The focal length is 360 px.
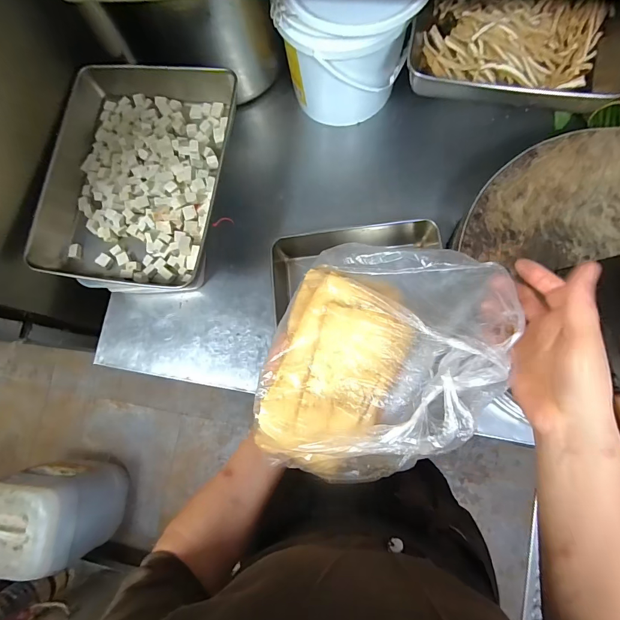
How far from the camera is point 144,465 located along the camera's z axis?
4.083 feet

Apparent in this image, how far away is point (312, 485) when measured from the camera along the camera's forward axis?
39.4 centimetres

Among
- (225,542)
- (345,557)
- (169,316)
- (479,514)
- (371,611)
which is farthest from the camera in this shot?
(479,514)

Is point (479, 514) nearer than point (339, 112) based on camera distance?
No

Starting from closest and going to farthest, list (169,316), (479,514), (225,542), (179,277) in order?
(225,542) < (179,277) < (169,316) < (479,514)

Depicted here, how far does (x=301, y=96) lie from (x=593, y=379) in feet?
2.098

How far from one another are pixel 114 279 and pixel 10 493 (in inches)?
31.31

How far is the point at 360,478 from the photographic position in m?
0.345

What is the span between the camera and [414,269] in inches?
14.12

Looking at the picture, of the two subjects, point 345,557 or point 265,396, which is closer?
point 345,557

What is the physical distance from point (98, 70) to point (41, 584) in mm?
1353

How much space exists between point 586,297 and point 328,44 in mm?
480

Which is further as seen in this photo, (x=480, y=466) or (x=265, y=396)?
(x=480, y=466)

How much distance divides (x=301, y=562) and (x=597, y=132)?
27.72 inches

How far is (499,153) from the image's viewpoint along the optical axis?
66.2 cm

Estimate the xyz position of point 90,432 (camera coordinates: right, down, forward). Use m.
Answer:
(-0.829, 0.466, 1.301)

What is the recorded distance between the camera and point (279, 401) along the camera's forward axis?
0.351m

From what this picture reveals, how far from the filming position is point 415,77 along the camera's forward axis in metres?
0.529

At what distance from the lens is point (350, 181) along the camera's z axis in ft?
2.292

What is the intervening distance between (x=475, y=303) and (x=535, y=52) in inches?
16.83

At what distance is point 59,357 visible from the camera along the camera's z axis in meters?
1.379

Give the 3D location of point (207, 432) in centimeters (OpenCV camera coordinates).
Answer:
(-38.1, 45.8, 129.5)

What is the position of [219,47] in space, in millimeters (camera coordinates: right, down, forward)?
(-161, -455, 667)
